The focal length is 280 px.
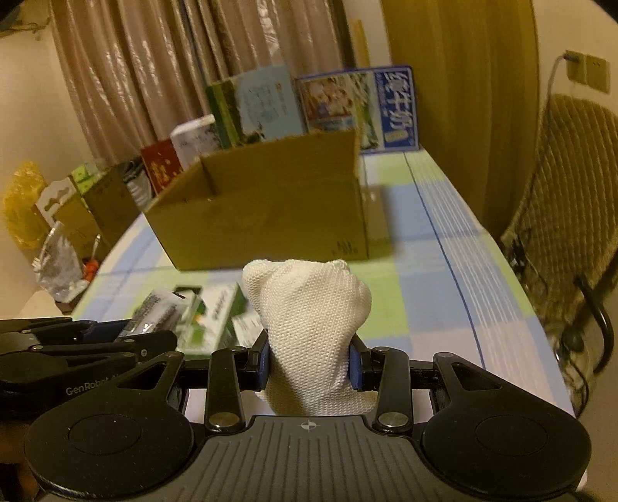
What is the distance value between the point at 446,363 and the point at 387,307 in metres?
0.260

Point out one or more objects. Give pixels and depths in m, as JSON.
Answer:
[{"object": "white knitted cloth", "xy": [309, 328], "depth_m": 0.111}]

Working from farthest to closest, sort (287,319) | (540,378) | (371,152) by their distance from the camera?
(371,152), (540,378), (287,319)

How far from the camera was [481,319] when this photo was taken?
285mm

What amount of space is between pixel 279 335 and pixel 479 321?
272mm

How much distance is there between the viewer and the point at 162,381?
69 mm

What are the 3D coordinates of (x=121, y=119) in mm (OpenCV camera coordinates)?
(-1175, -933, 1365)

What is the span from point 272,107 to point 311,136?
0.188m

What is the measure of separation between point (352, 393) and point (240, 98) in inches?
26.01

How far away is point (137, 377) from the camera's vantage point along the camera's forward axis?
0.234ft

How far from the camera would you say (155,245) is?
0.572m

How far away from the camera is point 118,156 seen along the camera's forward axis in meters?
1.559

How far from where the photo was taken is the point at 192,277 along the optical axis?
18.09 inches

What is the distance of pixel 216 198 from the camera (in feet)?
1.189

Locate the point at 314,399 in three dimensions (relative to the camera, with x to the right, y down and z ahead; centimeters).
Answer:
(0.3, 5.4, 10.8)

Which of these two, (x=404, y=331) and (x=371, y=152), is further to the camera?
(x=371, y=152)

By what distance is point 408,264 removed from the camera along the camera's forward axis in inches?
14.93

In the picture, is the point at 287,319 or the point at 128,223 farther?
the point at 128,223
